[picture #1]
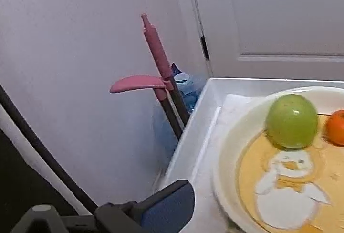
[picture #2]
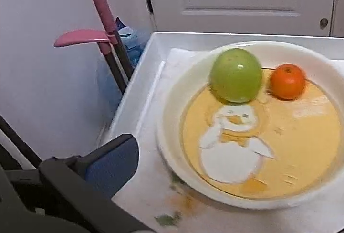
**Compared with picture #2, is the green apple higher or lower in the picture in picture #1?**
lower

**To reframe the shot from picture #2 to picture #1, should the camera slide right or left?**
left

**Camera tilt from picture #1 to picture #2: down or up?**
down

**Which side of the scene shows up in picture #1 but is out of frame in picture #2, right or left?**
left

